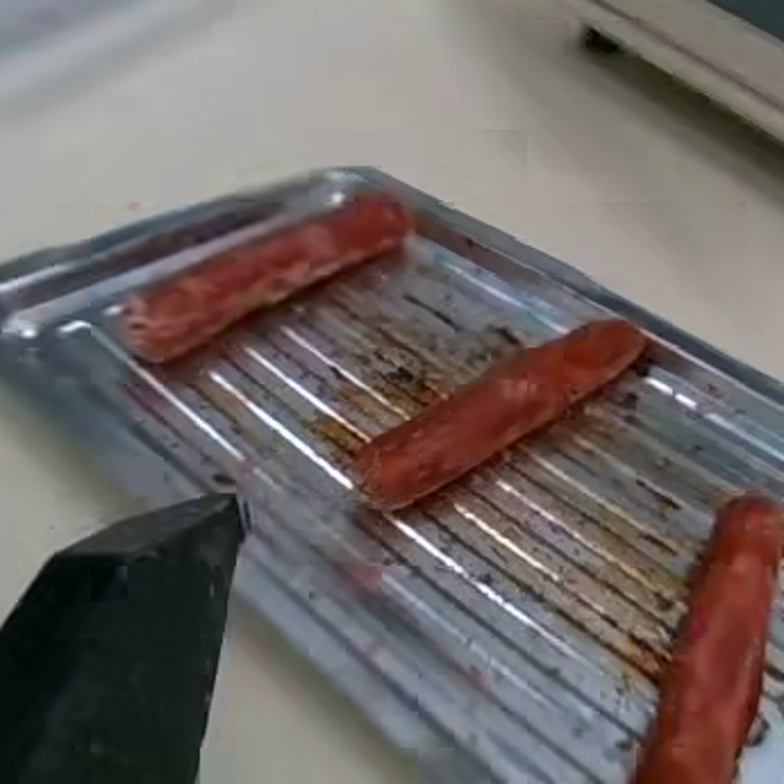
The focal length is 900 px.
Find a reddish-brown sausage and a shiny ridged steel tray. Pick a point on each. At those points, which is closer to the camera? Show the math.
Reddish-brown sausage: pixel (539, 382), depth ≈ 21.9 cm
Shiny ridged steel tray: pixel (494, 621), depth ≈ 19.0 cm
Compare the depths: 19.0 < 21.9
Closer to the camera: shiny ridged steel tray
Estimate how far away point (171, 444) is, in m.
0.208
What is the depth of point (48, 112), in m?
0.321
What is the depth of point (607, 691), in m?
0.180
